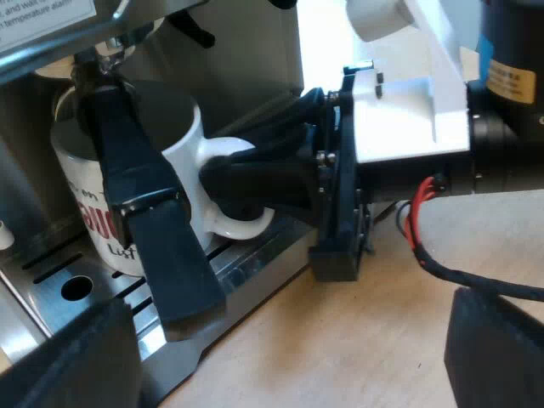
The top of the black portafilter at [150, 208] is 199 mm above the tabletop.
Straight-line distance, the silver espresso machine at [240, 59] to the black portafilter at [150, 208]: 253 mm.
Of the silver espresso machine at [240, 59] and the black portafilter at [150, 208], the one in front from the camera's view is the black portafilter.
